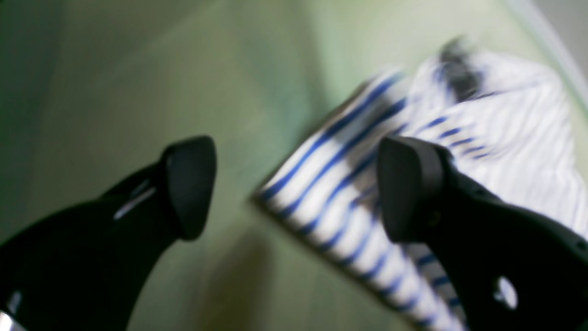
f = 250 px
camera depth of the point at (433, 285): 20 cm.
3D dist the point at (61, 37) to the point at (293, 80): 16 cm.
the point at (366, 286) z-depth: 18 cm.
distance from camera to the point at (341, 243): 18 cm.
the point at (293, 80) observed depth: 21 cm.
